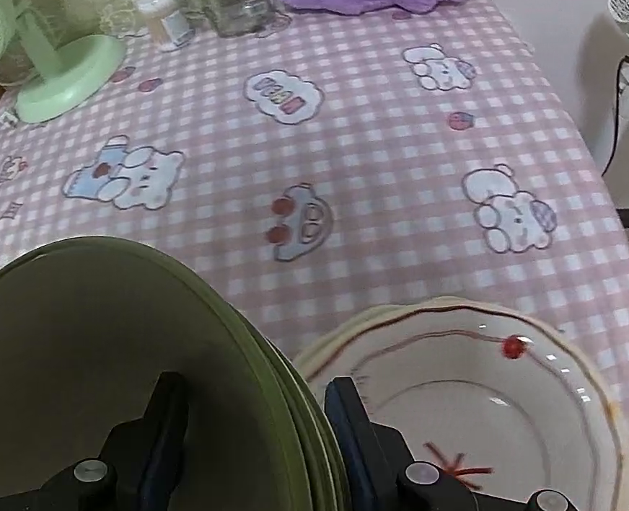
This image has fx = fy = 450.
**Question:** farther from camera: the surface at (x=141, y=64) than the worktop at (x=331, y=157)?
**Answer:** yes

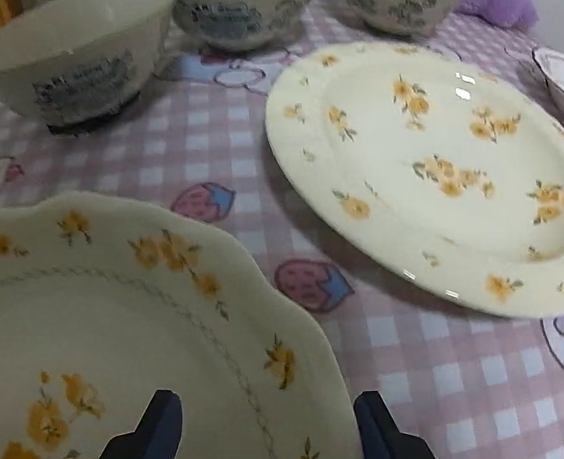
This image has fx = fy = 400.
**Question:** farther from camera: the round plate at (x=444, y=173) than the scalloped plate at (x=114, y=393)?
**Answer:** yes

